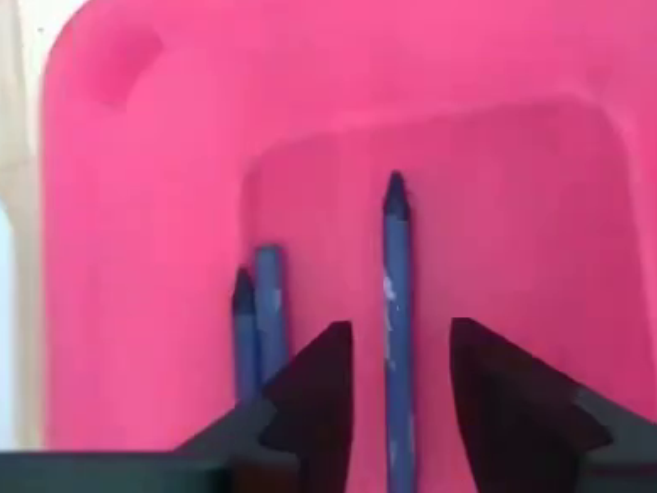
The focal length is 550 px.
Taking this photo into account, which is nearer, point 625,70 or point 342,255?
point 625,70

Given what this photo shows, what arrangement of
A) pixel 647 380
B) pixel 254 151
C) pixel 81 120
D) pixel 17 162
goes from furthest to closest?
pixel 17 162 → pixel 254 151 → pixel 647 380 → pixel 81 120

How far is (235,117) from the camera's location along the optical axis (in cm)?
14.4

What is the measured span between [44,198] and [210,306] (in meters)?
0.053

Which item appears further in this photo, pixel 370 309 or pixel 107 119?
pixel 370 309

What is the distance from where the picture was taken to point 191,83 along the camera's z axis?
12.5cm

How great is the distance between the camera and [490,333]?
97 millimetres

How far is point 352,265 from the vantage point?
0.497ft

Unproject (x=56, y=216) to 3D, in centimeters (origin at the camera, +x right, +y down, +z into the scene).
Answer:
(-4.9, -0.5, 10.0)

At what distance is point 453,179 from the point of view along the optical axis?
0.478ft

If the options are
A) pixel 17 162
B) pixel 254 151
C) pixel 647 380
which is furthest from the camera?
pixel 17 162

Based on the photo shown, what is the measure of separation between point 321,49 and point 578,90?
0.068m

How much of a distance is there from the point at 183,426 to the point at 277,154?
0.078 m

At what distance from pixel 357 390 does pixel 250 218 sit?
57 millimetres

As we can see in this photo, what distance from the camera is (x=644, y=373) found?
0.129 metres

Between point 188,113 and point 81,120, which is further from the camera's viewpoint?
point 188,113

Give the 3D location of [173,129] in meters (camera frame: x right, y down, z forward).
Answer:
(-0.036, -0.027, 0.129)

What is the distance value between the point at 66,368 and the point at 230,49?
73 mm

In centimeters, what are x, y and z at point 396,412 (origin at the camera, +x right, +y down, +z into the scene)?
(1.7, 4.2, 13.9)

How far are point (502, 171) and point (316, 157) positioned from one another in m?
0.051

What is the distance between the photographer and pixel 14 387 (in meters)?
0.177

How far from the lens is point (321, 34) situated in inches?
4.62

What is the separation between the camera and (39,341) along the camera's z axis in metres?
0.177
